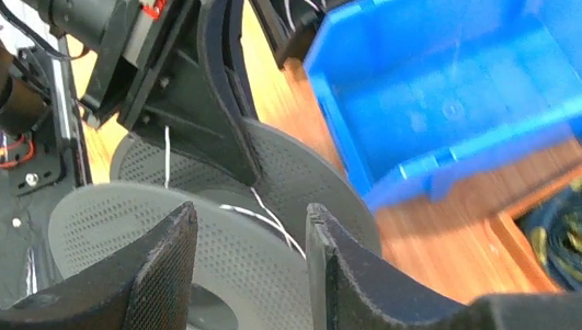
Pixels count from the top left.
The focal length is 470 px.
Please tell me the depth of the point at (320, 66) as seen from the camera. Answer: 17.2 in
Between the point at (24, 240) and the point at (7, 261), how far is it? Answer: 1.2 in
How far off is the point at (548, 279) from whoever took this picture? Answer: 13.6 in
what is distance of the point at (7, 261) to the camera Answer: 20.2 in
